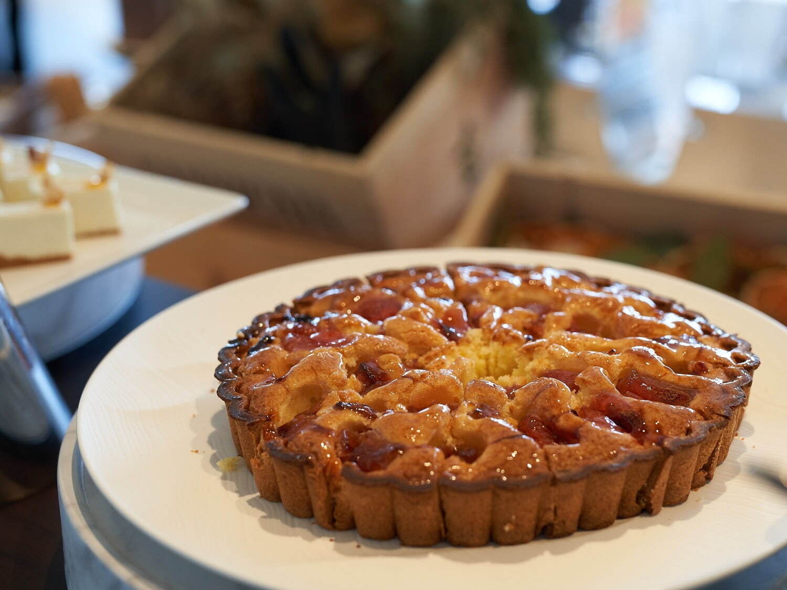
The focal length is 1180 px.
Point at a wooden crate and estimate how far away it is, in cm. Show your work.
Position in the image: (341, 182)
Endpoints: (71, 138), (527, 141)
Size in pixels = sqrt((527 - 71)^2 + (141 - 138)^2) = 456 px
Actual size: about 44.6 cm
Distance = focal length * actual size / size in pixels = 1180 * 44.6 / 456 = 115.4 cm
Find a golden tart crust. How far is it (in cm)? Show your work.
Position in the image: (483, 401)
Endpoints: (227, 405), (747, 397)
Size in pixels = sqrt((747 - 227)^2 + (405 - 397)^2) = 520 px
Actual size: about 23.5 cm
Distance = focal length * actual size / size in pixels = 1180 * 23.5 / 520 = 53.3 cm
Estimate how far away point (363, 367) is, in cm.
55.9
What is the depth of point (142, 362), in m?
0.593
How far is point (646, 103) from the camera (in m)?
1.434
